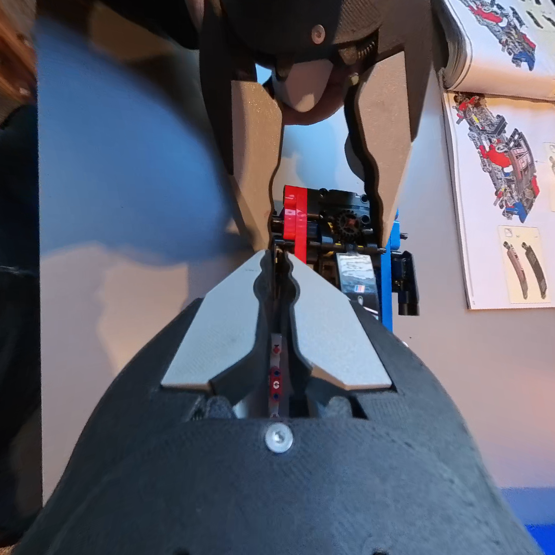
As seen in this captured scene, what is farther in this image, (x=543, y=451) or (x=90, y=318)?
(x=543, y=451)

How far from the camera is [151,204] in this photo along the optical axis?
188mm

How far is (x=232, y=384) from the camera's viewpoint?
0.067 m

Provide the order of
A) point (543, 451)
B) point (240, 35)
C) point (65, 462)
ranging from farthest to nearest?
point (543, 451) > point (65, 462) > point (240, 35)

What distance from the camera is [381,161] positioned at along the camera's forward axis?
12.8 centimetres

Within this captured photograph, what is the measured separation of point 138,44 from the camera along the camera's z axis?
0.203 meters

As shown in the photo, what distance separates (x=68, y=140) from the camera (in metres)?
0.182

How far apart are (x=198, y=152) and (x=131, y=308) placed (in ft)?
0.458

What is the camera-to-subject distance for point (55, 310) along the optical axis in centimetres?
16.5

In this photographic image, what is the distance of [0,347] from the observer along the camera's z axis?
182 millimetres

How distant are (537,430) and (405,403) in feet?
1.000

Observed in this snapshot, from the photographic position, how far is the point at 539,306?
24.9 cm

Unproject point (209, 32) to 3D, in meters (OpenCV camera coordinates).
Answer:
(-0.029, -0.105, 0.100)

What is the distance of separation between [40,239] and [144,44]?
0.188m

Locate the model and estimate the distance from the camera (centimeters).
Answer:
[345, 222], 15.7 centimeters

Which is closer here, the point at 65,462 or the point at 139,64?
the point at 65,462

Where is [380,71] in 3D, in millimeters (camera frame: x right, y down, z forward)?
(49, -97, 109)

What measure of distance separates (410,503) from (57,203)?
0.819ft
